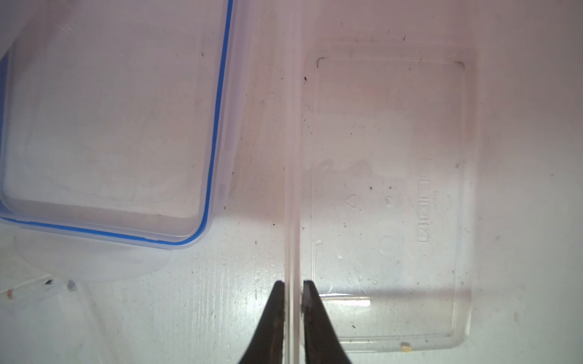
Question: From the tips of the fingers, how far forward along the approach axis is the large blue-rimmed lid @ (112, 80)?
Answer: Only counting the approach direction, the large blue-rimmed lid @ (112, 80) is forward of the fingertip plane by 9.1 centimetres.

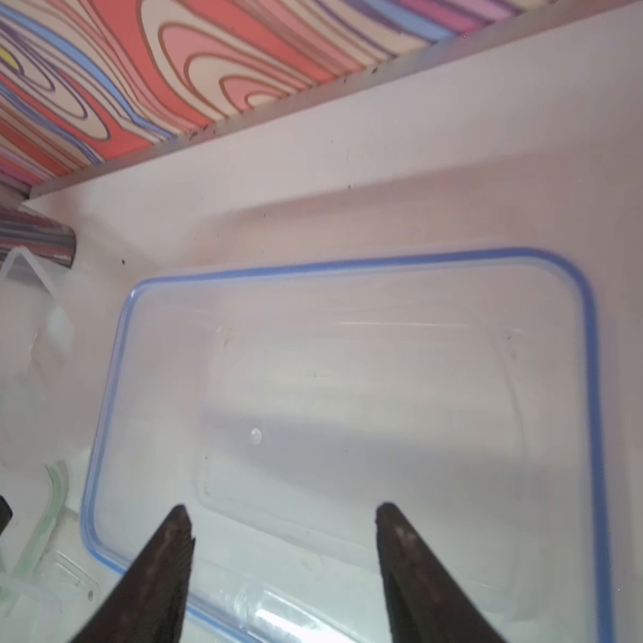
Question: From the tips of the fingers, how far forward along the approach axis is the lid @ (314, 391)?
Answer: Only counting the approach direction, the lid @ (314, 391) is forward of the fingertip plane by 13.6 centimetres.

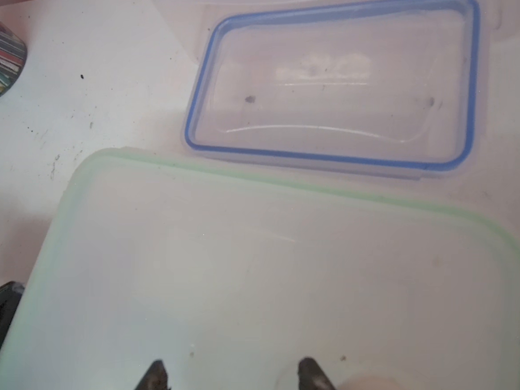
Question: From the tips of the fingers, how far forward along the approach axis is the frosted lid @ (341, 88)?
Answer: Only counting the approach direction, the frosted lid @ (341, 88) is forward of the fingertip plane by 14.9 centimetres.

